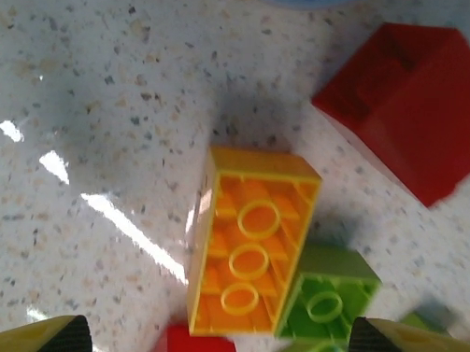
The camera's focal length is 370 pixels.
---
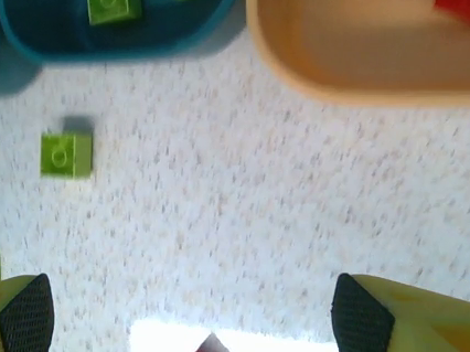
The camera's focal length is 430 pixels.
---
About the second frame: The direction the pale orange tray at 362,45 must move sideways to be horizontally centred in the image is left.
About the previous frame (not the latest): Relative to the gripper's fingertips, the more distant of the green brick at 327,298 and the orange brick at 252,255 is the green brick.
